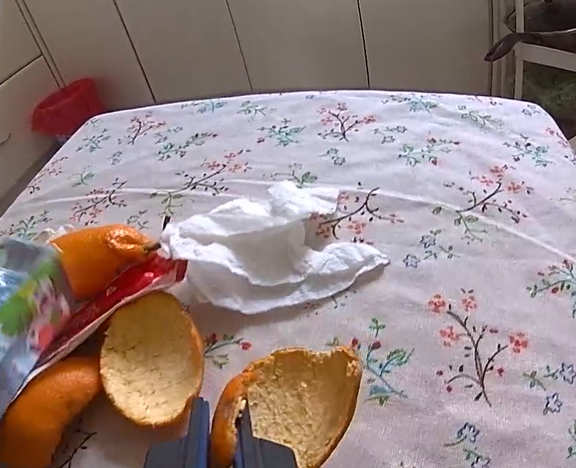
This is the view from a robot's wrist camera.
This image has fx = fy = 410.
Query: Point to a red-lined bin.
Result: (62, 107)
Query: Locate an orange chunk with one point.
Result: (47, 411)
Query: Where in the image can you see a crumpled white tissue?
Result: (268, 251)
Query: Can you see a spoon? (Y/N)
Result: N
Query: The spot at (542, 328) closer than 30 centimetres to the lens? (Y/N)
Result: Y
